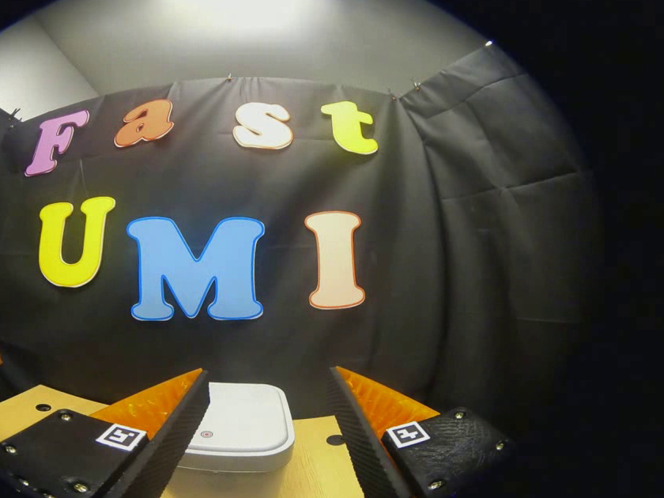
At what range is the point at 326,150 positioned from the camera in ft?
2.388

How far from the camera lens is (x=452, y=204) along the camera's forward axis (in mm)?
783

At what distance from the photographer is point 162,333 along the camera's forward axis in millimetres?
498

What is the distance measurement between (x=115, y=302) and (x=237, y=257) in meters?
0.368

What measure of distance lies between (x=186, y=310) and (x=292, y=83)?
0.941m

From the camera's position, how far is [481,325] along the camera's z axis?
2.124 ft

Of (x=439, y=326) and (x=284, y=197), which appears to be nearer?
(x=284, y=197)

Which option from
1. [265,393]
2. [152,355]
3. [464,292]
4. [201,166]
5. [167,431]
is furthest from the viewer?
[464,292]

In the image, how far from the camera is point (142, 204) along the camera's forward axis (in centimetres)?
52.7

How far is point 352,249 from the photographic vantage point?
0.709m

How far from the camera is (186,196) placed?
574 millimetres

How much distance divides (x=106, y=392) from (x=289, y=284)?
68.5 centimetres

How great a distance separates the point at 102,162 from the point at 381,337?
1057mm

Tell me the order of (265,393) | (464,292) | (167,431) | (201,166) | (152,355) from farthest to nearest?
(464,292) > (201,166) > (152,355) > (265,393) > (167,431)

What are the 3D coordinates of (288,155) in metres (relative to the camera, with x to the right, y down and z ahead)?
(-0.112, -0.311, 0.686)

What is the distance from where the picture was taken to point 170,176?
56.5 cm

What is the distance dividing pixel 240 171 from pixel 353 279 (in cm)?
45.6

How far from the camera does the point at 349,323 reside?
68.2 centimetres

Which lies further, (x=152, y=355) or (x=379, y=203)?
(x=379, y=203)

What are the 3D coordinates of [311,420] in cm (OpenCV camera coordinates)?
(-2.8, 58.8, 61.1)

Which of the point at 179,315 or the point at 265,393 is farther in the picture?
the point at 179,315

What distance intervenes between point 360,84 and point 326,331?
3.572 ft

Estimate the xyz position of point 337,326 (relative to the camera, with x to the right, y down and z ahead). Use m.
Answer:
(0.023, 0.239, 0.668)
